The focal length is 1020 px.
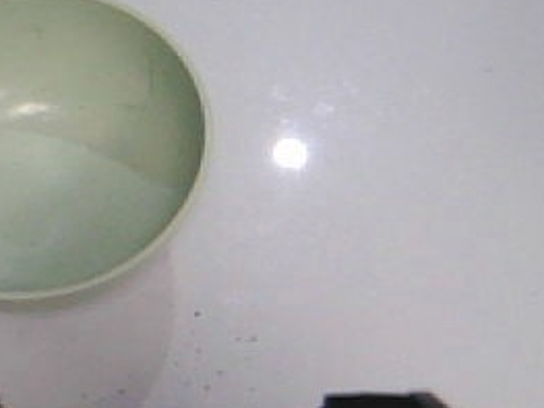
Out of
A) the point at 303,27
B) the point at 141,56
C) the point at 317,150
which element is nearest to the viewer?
the point at 141,56

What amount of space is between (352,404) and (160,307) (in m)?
0.285

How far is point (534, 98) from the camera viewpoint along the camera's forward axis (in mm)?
466

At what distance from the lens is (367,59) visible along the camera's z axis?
0.466 m

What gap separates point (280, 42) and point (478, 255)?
129 mm

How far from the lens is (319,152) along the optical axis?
17.26 inches

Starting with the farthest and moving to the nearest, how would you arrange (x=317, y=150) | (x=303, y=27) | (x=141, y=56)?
(x=303, y=27) > (x=317, y=150) > (x=141, y=56)

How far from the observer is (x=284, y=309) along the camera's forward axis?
1.315 feet

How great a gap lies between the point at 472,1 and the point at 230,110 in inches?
5.16

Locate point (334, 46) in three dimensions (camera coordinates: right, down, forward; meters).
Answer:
(0.028, -0.071, 0.467)

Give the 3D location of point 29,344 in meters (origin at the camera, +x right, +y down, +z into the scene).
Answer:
(-0.091, 0.054, 0.379)

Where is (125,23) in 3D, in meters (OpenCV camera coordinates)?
(-0.055, -0.068, 0.380)

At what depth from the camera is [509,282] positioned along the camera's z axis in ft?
1.380

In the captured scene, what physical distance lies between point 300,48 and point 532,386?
0.569 ft

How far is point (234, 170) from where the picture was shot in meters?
0.428

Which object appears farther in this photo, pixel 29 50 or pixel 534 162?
pixel 534 162

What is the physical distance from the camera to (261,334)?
395 mm

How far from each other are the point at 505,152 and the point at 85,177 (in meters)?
0.180

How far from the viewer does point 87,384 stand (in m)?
0.376

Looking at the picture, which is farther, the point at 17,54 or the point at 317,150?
the point at 317,150

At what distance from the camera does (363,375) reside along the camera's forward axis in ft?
1.288

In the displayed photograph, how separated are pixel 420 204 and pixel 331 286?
0.181 feet

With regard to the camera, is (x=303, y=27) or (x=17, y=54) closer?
(x=17, y=54)
